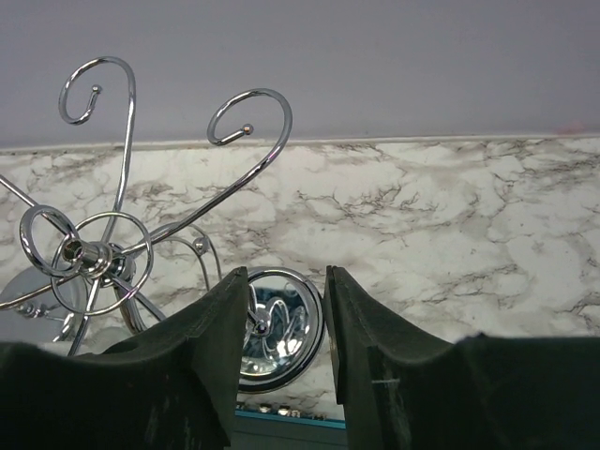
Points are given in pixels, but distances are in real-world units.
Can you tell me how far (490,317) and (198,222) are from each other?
0.42m

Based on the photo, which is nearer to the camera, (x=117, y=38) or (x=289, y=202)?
(x=117, y=38)

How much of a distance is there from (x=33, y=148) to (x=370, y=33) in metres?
0.64

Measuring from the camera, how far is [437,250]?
483 mm

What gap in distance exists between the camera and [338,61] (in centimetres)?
44.1

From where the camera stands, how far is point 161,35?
1.400 feet

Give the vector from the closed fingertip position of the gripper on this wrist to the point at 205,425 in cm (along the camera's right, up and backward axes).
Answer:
(-1.6, -2.6, 6.6)

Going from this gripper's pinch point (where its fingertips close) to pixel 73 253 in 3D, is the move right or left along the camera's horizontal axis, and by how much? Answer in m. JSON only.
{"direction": "left", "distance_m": 0.102}

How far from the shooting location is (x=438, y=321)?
17.82 inches

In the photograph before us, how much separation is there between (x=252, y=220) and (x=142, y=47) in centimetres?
26.4

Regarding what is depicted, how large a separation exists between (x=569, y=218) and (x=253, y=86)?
1.470 ft

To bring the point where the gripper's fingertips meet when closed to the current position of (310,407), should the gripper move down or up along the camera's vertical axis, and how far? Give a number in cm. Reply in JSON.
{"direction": "down", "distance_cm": 19.8}

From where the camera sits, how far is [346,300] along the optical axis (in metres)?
0.10

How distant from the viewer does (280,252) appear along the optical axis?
52.0cm

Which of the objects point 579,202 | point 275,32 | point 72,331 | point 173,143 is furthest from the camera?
point 173,143

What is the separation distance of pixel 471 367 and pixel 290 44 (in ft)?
1.48

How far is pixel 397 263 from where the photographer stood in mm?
486

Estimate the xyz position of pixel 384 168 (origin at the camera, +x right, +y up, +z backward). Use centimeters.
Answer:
(12.0, 8.7, -53.8)

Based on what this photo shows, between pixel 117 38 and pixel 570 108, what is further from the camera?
pixel 570 108

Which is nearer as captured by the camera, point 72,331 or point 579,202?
point 579,202

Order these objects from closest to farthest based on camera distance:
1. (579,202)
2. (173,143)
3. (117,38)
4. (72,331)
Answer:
(117,38)
(579,202)
(72,331)
(173,143)

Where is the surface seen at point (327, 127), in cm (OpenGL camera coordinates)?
(3.8, 15.4, -56.1)

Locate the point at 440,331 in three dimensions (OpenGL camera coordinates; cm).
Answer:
(16.8, -12.7, -44.8)

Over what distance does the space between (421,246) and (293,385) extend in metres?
0.24

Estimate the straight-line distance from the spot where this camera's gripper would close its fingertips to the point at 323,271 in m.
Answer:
0.35

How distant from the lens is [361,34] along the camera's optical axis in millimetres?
402

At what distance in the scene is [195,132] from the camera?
1.988ft
